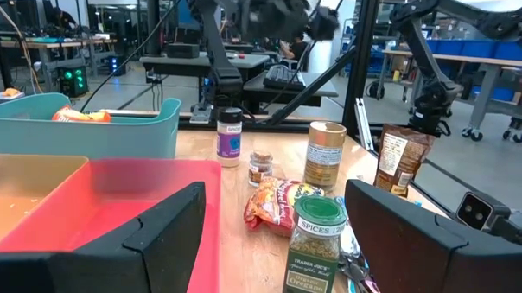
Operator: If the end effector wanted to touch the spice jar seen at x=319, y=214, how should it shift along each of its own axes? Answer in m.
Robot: 0.05 meters right, 0.07 meters down and 0.09 meters forward.
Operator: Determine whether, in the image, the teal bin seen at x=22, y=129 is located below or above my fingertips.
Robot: In the image, the teal bin seen at x=22, y=129 is above the fingertips.
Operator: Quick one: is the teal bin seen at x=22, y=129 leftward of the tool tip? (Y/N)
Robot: Y
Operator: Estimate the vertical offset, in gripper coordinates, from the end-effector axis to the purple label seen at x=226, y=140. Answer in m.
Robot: It's 0.13 meters down in the gripper's frame.
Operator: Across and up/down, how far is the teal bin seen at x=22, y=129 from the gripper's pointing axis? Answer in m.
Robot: Go 0.31 meters left and 0.06 meters down.
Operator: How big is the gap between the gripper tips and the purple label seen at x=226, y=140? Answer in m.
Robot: Estimated at 0.42 meters.
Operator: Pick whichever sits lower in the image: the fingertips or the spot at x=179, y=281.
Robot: In the image, the spot at x=179, y=281 appears lower than the fingertips.
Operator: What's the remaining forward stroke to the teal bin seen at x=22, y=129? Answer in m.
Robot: That'd be 0.26 meters.
